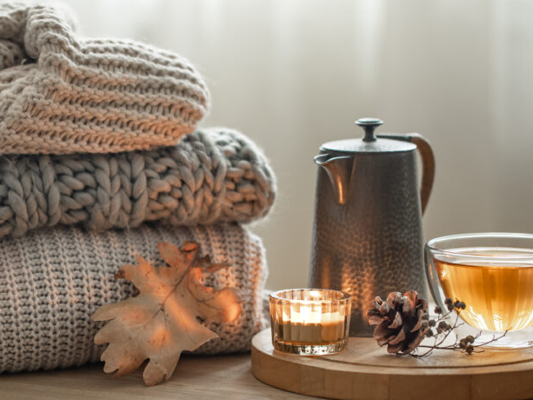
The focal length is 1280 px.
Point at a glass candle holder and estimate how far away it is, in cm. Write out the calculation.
Pixel: (309, 321)
Edge pixels: (271, 320), (348, 322)
Size in the image = sqrt((348 - 271)**2 + (322 - 320)**2) = 77 px
Real size ~ 6.2 cm
Depth = focal length * real size / size in the image = 1280 * 6.2 / 77 = 103.1 cm
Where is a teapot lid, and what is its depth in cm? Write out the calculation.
Pixel: (369, 141)
Edge pixels: (321, 145), (415, 144)
Size in the image = sqrt((415 - 321)**2 + (145 - 144)**2) = 94 px
Real size ~ 8.1 cm
Depth = focal length * real size / size in the image = 1280 * 8.1 / 94 = 110.3 cm
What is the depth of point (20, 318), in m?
1.06
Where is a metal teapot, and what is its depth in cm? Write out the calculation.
Pixel: (371, 216)
Edge pixels: (356, 334), (382, 122)
Size in the image = sqrt((382 - 356)**2 + (334 - 122)**2) = 214 px
Real size ~ 18.6 cm
Depth = focal length * real size / size in the image = 1280 * 18.6 / 214 = 111.3 cm
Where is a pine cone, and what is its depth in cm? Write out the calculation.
Pixel: (399, 322)
Edge pixels: (392, 353), (406, 291)
Size in the image = sqrt((406 - 392)**2 + (353 - 291)**2) = 64 px
Real size ~ 5.1 cm
Depth = focal length * real size / size in the image = 1280 * 5.1 / 64 = 102.0 cm
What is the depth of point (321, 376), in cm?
99.6
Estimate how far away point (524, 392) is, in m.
0.98
